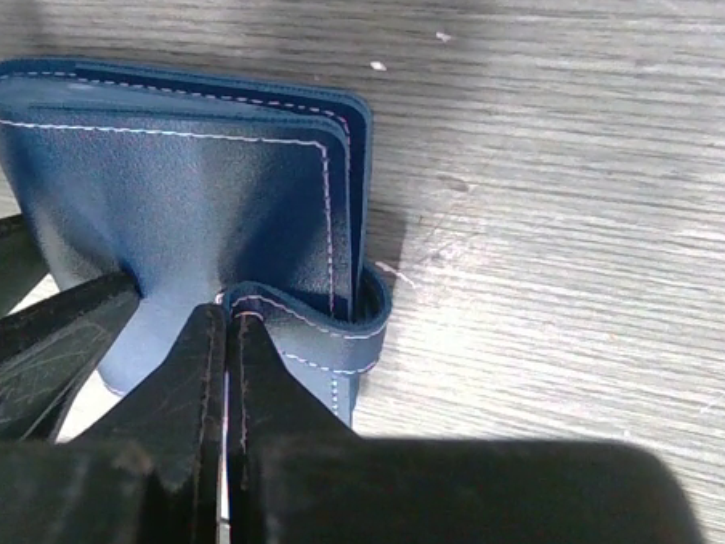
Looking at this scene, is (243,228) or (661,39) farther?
(243,228)

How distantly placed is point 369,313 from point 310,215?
0.031 meters

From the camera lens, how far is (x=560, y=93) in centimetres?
11.3

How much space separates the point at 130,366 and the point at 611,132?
5.23 inches

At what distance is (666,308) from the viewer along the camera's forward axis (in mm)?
144

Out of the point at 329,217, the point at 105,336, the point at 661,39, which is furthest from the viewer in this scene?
the point at 105,336

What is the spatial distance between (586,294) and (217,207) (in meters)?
0.074

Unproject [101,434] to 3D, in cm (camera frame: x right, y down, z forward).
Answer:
(-3.1, 1.9, 7.9)

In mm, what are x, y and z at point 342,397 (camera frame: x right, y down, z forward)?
(-5, 29, 164)

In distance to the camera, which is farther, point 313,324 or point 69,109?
point 313,324

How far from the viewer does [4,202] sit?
167 millimetres

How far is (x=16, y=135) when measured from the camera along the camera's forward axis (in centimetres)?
12.4

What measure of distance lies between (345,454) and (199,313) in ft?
0.336

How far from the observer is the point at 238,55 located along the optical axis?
0.391ft

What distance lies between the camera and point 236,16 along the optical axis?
0.113 metres

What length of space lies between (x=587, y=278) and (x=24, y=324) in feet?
0.365

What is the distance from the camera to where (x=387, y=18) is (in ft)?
0.357

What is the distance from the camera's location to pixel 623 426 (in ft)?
0.581

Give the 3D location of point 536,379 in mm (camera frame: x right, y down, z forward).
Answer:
(39, 25, 171)

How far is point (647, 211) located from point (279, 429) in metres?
0.079

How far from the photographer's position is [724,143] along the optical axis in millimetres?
115

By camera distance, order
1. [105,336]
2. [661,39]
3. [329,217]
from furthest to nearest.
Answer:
1. [105,336]
2. [329,217]
3. [661,39]
